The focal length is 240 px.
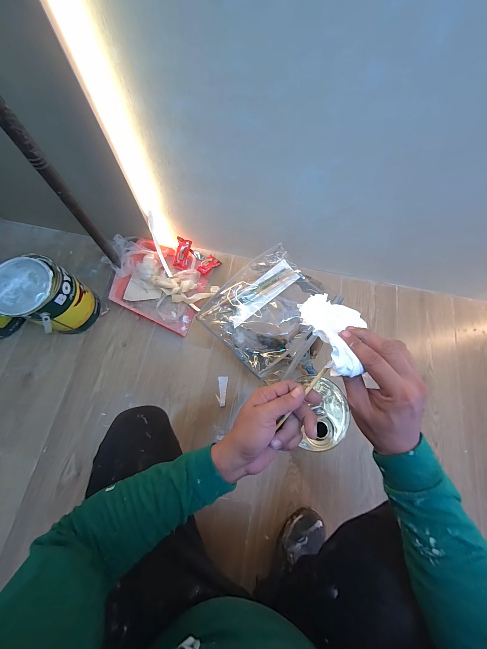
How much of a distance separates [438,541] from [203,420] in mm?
569

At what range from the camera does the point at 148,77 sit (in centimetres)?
42.5

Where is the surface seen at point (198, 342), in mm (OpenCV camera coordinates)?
(-146, 59, 788)

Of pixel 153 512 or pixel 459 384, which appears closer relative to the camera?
pixel 153 512

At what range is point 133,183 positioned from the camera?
63.8 centimetres

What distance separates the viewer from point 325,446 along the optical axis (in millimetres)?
524

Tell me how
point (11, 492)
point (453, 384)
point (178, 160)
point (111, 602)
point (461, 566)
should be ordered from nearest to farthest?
point (461, 566)
point (111, 602)
point (178, 160)
point (11, 492)
point (453, 384)

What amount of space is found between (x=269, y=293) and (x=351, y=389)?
1.429 ft

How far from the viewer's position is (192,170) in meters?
0.60

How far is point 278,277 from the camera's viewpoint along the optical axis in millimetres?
713

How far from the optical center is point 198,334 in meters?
0.79

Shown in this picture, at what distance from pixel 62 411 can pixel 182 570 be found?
56.7 cm

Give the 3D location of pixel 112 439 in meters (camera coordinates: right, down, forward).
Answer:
(-0.236, 0.207, 0.435)

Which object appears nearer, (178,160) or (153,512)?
(153,512)

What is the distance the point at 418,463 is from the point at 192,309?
68.6 centimetres

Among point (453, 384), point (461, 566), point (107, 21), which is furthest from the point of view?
point (453, 384)

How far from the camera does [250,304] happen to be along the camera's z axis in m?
0.68

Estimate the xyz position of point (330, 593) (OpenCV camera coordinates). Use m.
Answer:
(0.122, 0.377, 0.340)

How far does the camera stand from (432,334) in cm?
83.5

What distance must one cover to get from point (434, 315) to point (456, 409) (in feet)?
1.04

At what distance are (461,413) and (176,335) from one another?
932mm

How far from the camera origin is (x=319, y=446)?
20.69 inches
